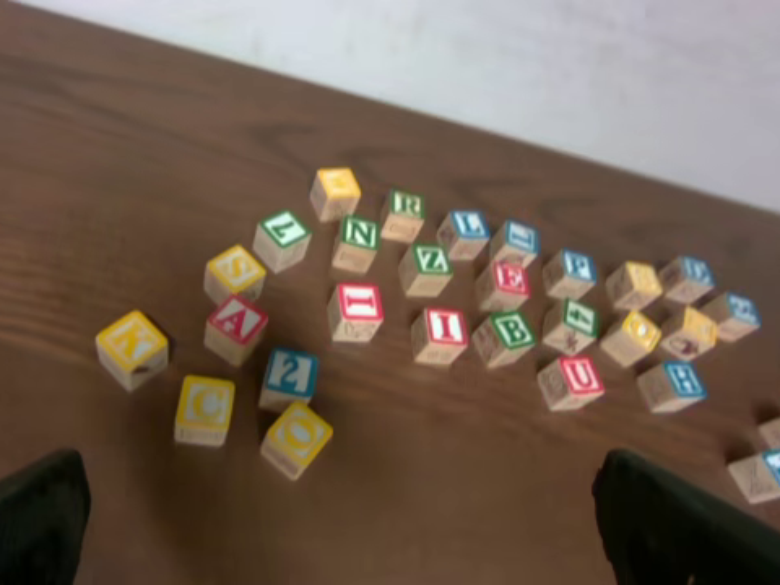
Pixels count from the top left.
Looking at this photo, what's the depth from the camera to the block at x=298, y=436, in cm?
30.6 centimetres
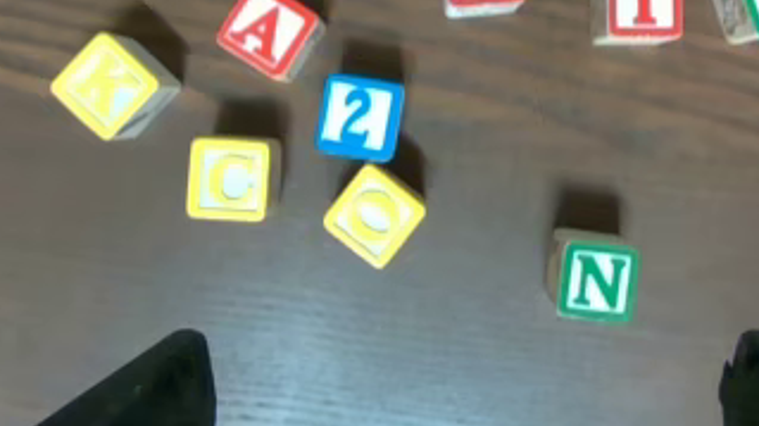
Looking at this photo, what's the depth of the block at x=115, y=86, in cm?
29.1 centimetres
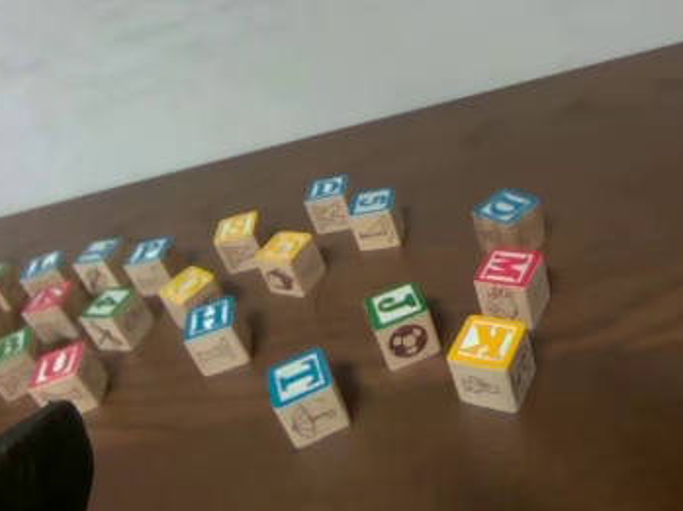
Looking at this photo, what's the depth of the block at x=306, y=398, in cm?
30.1 centimetres
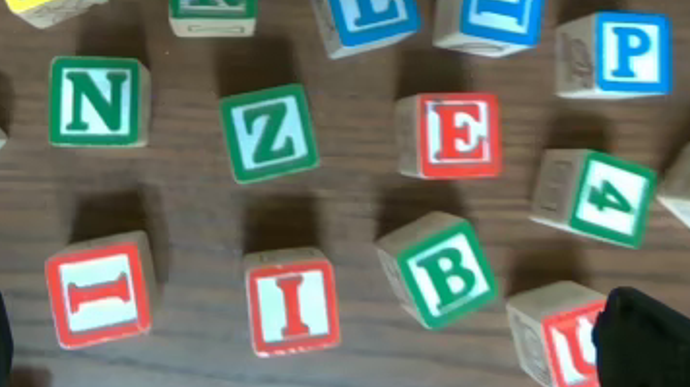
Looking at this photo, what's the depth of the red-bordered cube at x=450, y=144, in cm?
22.5 centimetres
